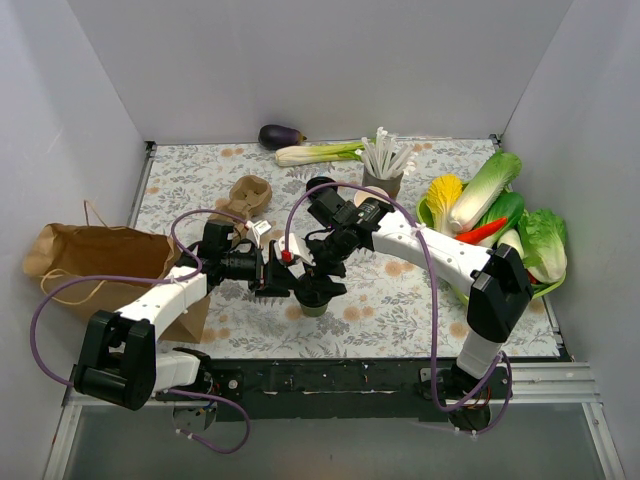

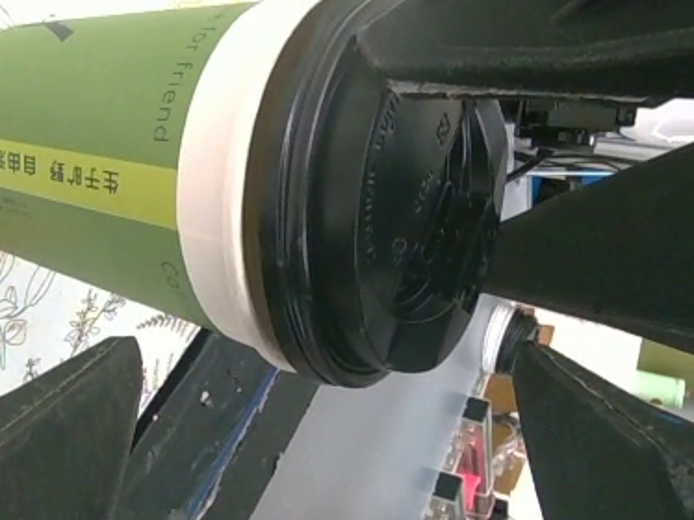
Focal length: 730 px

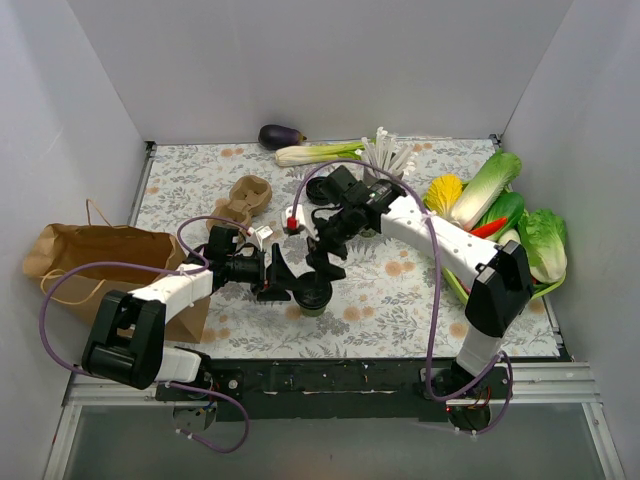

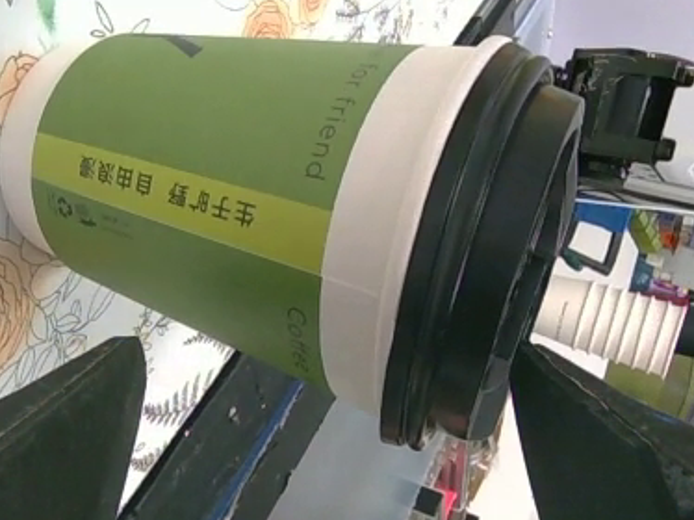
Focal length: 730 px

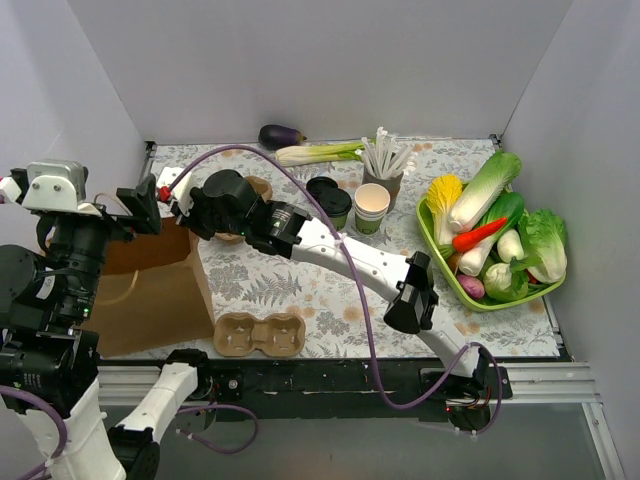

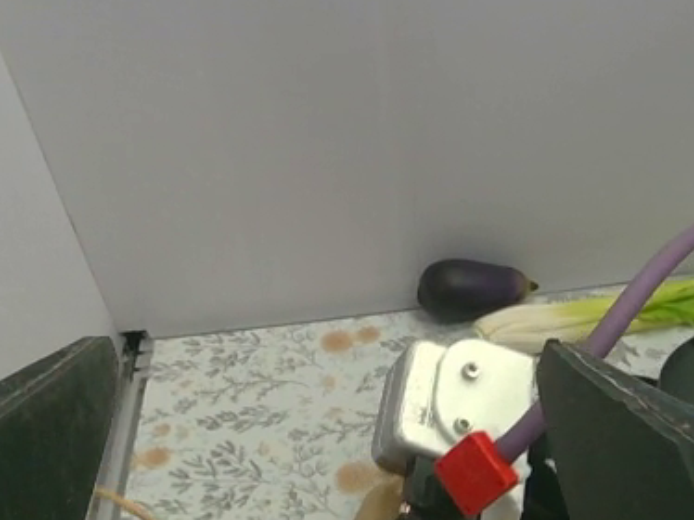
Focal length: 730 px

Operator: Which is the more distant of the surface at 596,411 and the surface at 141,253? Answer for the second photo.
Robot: the surface at 141,253
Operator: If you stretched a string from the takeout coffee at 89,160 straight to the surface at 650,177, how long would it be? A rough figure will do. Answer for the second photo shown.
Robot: 14 cm
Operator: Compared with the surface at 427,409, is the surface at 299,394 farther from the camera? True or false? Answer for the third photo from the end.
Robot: true
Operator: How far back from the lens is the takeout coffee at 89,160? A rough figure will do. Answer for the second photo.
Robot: 15 cm
